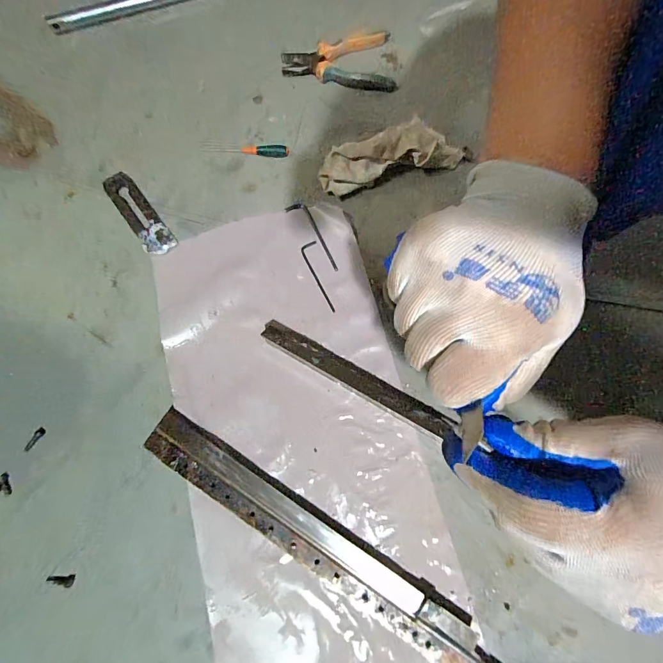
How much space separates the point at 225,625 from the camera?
17.18 inches

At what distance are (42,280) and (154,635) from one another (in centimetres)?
50.3

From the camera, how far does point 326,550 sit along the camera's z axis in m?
0.44

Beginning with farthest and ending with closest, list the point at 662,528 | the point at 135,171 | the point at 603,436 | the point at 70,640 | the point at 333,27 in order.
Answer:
1. the point at 333,27
2. the point at 135,171
3. the point at 70,640
4. the point at 603,436
5. the point at 662,528

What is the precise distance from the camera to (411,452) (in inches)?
19.04

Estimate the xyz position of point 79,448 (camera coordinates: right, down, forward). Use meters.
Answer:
(-0.334, 0.155, 0.501)

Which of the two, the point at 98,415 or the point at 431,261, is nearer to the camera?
the point at 431,261

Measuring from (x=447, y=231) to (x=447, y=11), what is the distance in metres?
0.70

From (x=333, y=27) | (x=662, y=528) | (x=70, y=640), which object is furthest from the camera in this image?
(x=333, y=27)

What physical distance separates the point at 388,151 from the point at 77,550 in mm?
666

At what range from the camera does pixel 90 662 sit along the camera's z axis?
422 millimetres

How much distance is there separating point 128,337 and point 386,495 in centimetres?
40.7

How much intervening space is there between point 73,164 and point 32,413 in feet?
1.32

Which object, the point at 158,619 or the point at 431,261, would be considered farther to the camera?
the point at 158,619

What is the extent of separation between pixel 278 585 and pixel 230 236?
46.3 cm

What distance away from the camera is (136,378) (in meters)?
0.52

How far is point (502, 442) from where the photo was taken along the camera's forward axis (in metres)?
0.19

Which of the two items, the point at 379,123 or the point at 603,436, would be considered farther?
the point at 379,123

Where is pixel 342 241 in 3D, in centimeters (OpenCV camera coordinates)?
(1.6, -13.2, 55.4)

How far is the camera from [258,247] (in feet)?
1.82

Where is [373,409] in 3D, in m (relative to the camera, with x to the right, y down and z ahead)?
(0.055, 0.104, 0.499)

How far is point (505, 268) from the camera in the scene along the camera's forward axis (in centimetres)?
17.6

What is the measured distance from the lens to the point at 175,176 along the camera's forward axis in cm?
60.0
